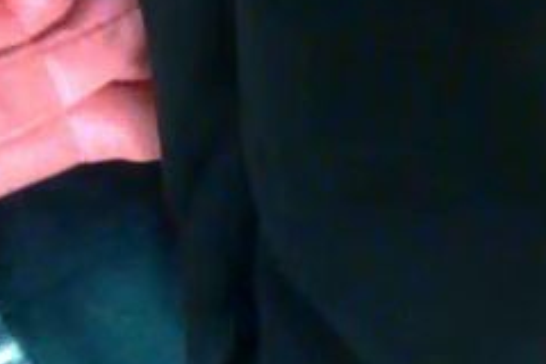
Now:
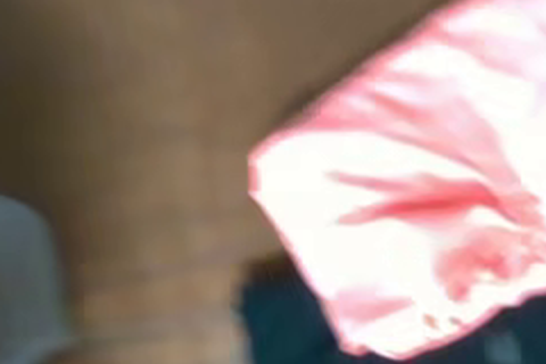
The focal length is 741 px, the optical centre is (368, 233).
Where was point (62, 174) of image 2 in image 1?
out of view
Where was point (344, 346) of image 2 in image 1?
out of view
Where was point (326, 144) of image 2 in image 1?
out of view
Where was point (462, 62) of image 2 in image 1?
out of view
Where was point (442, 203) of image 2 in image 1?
out of view
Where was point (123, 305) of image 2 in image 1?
out of view
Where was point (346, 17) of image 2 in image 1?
out of view
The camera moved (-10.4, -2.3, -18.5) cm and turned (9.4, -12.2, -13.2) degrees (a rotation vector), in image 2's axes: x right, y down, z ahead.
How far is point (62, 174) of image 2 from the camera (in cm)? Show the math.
In image 1: out of view, so can't triangulate
Estimated depth ≈ 35.2 cm
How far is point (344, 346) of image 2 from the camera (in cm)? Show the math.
In image 1: out of view, so can't triangulate
Estimated depth ≈ 31.5 cm
